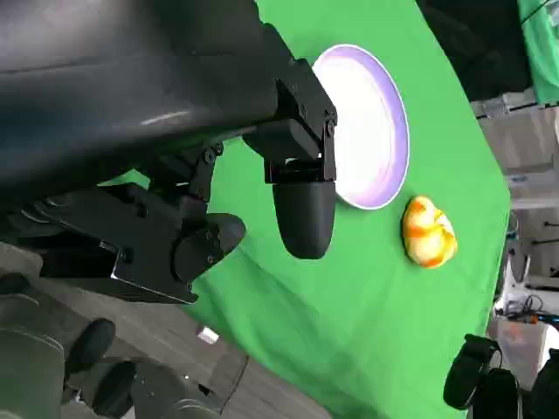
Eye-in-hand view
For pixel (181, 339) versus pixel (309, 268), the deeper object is pixel (181, 339).
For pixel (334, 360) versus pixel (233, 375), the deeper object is pixel (233, 375).
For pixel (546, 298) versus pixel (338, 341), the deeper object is pixel (546, 298).
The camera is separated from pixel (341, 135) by 414 millimeters.
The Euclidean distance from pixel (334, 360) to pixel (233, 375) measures 878 millimeters.
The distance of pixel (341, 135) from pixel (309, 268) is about 164 millimeters.
